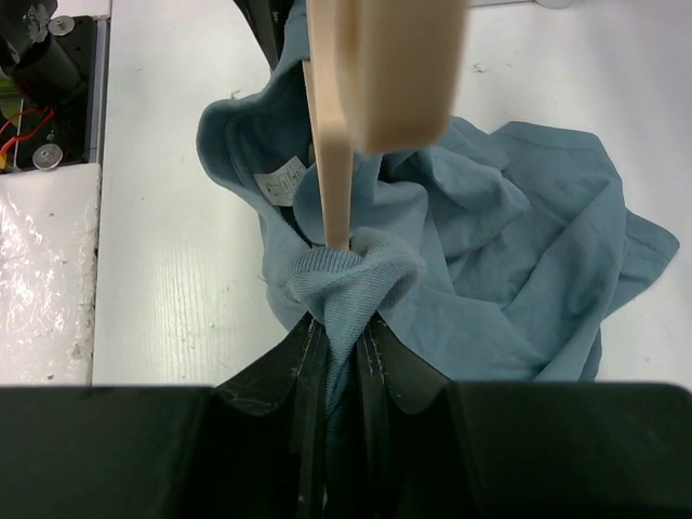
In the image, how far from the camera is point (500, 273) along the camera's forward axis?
1.248ft

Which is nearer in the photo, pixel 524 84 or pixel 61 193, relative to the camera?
pixel 61 193

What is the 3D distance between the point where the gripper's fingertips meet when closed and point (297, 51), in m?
0.11

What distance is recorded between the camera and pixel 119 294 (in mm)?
391

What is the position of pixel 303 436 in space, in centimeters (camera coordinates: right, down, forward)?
(-0.6, 2.9, 6.9)

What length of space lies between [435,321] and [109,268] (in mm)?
302

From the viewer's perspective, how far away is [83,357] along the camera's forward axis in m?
0.37

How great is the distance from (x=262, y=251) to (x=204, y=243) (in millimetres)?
56

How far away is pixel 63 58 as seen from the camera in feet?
1.42

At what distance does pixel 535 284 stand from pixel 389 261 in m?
0.30

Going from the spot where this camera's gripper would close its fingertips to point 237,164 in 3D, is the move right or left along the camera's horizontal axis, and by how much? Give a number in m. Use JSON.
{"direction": "left", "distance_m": 0.052}

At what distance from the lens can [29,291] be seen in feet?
1.28

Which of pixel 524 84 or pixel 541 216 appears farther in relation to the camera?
pixel 524 84

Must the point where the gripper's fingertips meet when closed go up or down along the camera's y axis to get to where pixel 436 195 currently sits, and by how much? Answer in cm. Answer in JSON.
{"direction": "up", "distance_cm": 7.3}

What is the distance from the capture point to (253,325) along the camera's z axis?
38.2 cm

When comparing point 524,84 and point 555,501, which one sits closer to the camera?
point 555,501

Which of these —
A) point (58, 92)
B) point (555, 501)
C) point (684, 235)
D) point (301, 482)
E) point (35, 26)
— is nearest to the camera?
point (555, 501)

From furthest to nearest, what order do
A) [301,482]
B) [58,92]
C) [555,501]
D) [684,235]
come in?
[58,92]
[684,235]
[301,482]
[555,501]

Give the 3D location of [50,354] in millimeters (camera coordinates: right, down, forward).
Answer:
(-258, 85, 372)

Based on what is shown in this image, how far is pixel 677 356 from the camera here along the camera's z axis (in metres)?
0.37

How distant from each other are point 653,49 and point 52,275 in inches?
27.09

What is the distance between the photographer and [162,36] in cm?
49.4

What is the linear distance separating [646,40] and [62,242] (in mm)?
673

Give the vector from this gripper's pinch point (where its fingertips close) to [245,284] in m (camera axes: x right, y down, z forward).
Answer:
(-0.089, 0.004, 0.245)

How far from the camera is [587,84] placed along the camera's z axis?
0.47 meters

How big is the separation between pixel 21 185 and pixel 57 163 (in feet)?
0.14

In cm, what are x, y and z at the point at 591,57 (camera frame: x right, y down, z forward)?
(28.6, -22.9, 48.2)
